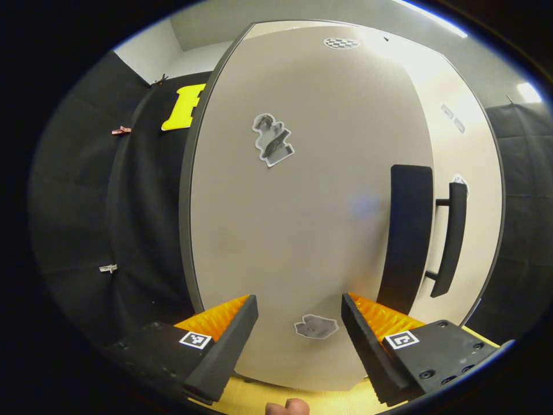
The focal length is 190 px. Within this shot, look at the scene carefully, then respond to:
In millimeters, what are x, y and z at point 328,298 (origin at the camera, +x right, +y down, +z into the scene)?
(50, 107, 163)

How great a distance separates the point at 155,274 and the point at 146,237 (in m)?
0.200

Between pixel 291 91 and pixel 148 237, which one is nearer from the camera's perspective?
pixel 291 91

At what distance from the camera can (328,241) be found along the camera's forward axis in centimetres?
16.3

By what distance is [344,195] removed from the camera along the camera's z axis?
0.159m

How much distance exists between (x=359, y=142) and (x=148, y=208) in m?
0.818

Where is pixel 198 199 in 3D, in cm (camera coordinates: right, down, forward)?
(-8.9, -1.0, 19.6)

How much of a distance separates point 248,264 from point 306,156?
137 millimetres

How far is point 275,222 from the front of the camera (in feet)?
0.578

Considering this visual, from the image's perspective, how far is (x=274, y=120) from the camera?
0.574 feet

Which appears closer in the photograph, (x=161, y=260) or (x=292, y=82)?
(x=292, y=82)

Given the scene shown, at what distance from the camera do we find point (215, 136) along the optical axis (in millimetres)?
192

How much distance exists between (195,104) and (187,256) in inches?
32.93

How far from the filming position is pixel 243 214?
18.4cm

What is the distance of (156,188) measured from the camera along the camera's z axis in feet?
2.190

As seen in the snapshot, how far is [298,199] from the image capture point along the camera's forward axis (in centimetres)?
17.0

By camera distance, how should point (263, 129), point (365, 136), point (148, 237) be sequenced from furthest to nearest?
point (148, 237), point (263, 129), point (365, 136)

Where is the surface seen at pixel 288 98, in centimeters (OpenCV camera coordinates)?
(0.9, -13.7, 17.1)

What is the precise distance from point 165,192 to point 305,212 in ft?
2.340

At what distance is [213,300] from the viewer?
0.198 metres

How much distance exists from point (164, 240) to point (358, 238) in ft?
2.547

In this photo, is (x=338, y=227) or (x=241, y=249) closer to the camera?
(x=338, y=227)

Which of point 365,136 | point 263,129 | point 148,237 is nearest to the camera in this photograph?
point 365,136
